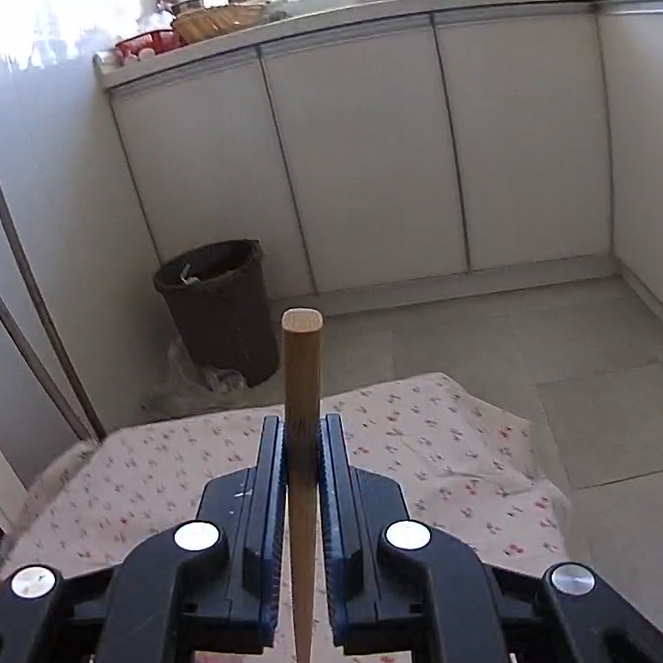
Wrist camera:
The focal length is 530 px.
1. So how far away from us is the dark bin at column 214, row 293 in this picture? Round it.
Approximately 110 centimetres.
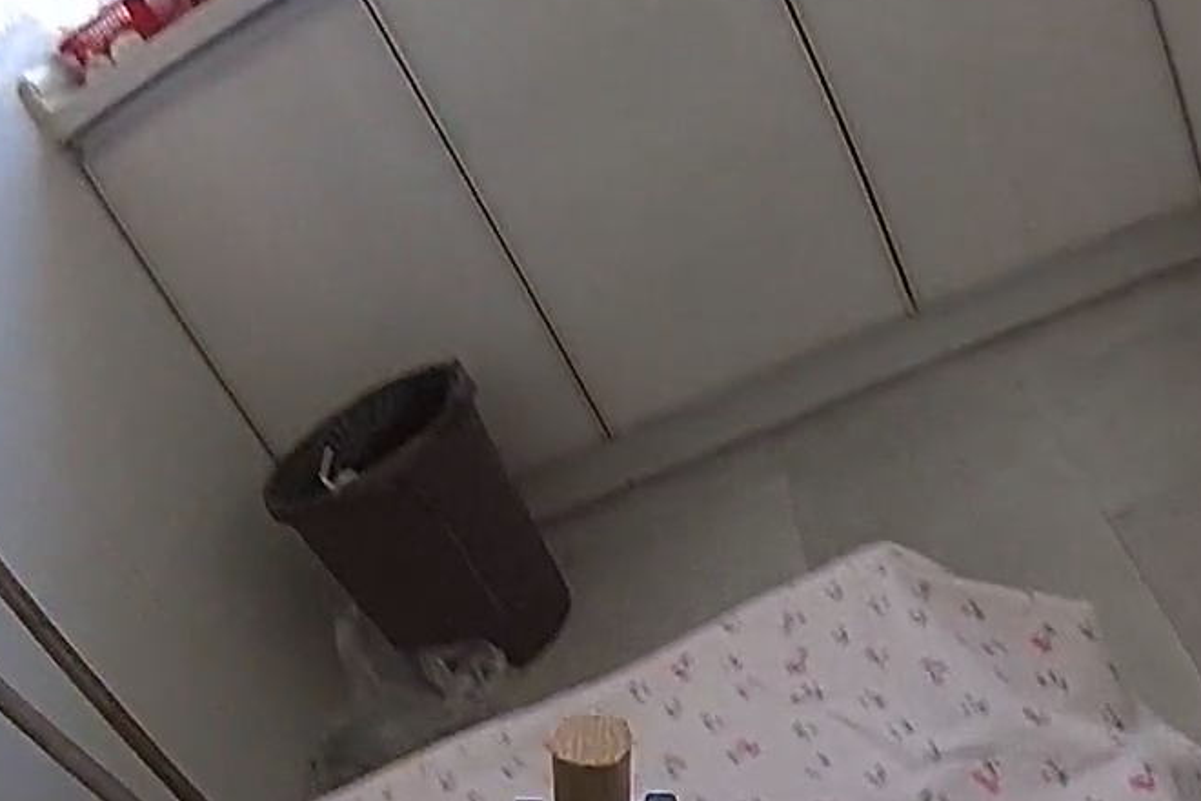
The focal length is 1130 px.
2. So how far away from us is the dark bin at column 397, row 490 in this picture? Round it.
Approximately 110 centimetres.
